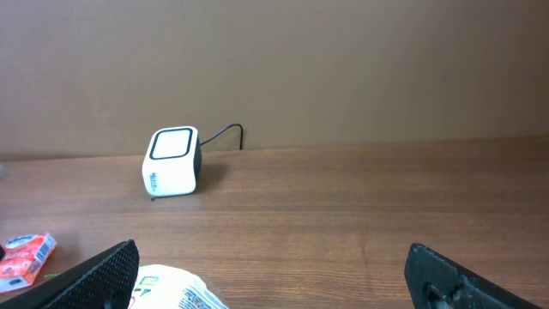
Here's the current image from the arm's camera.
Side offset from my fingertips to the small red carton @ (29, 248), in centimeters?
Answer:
31.4 left
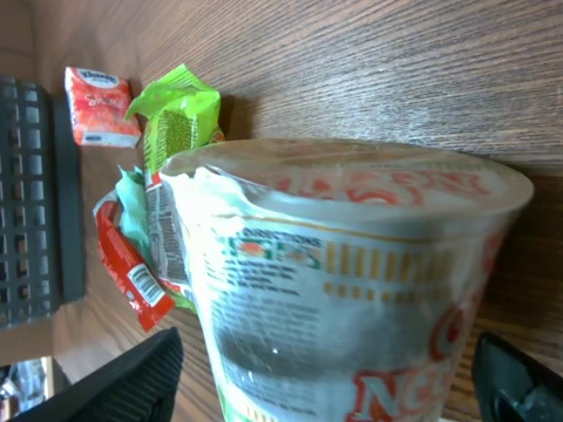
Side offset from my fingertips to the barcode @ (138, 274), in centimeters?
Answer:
14.1 left
